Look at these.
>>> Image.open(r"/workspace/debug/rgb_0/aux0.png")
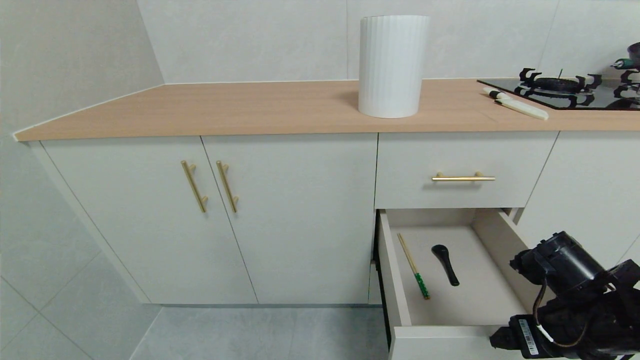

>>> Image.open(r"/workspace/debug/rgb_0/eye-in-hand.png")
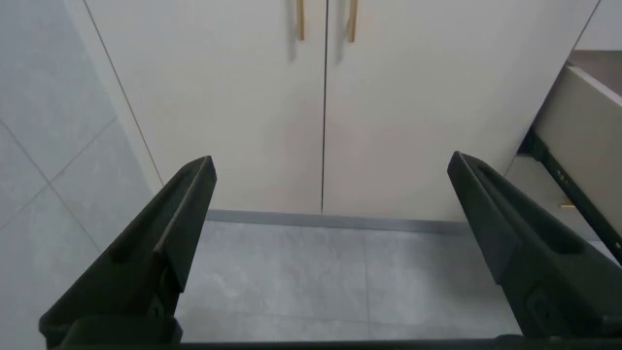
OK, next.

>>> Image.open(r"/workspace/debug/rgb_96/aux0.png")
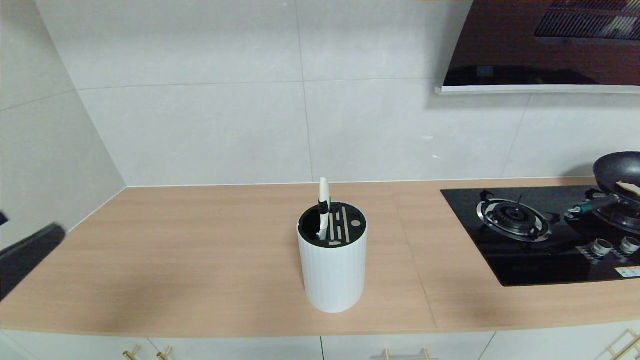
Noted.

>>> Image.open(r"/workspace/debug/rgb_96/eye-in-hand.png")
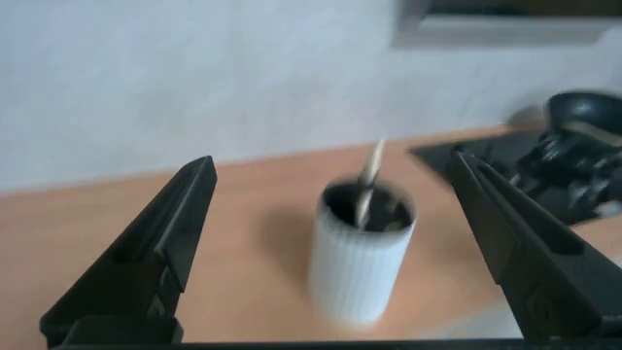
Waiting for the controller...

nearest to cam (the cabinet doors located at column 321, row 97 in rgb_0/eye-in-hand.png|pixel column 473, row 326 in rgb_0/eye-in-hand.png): The cabinet doors located at column 321, row 97 in rgb_0/eye-in-hand.png
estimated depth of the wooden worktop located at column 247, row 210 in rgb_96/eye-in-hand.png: 708 mm
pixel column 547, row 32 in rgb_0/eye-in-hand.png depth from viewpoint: 498 mm
